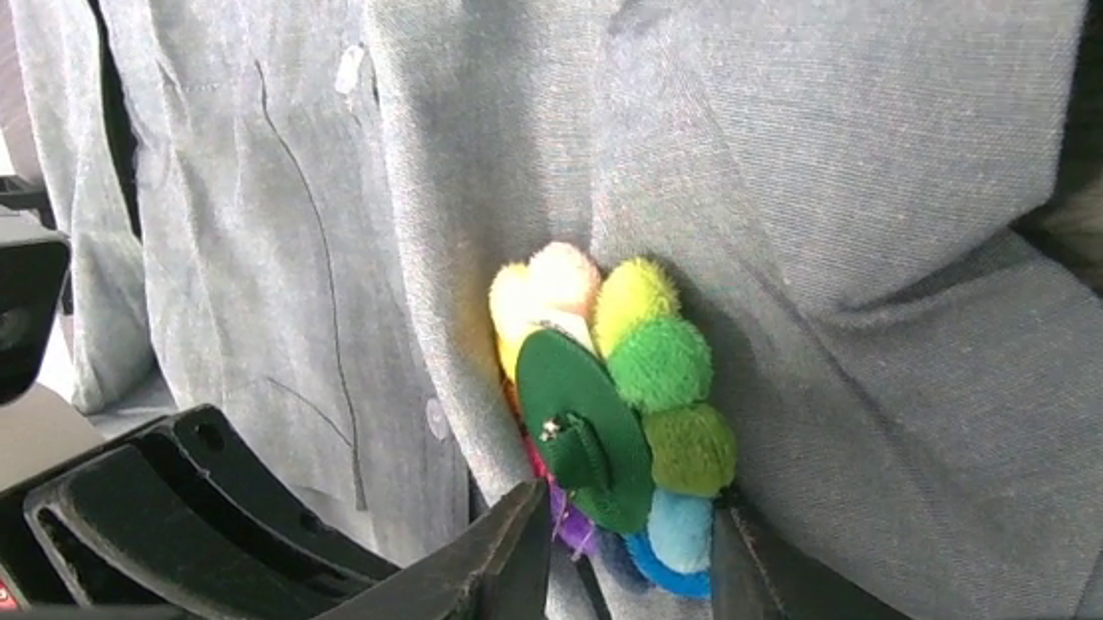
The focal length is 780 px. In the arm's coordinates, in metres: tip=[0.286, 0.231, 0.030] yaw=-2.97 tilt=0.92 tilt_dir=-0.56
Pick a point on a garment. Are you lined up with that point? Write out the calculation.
Garment: at (819, 124)
Going straight down, the gripper lands at: (624, 506)
Gap right in the image ≈ 0.037 m
Gap up in the image ≈ 0.068 m
Image right, in the arm's axes = (cos(yaw), sin(yaw)) = (cos(-2.97), sin(-2.97)) = (-0.985, -0.171)
Image up, in the arm's axes = (-sin(yaw), cos(yaw)) = (0.171, -0.985)
Move = gap right × image right + gap up × image up = 0.037 × (-0.985, -0.171) + 0.068 × (0.171, -0.985) = (-0.025, -0.073) m
Target = tip + move = (0.286, 0.231) + (-0.025, -0.073) = (0.261, 0.158) m
Distance to move = √((-0.025)² + (-0.073)²) = 0.077 m
Lined up (within 0.02 m)? 0.077 ≥ 0.02, so no
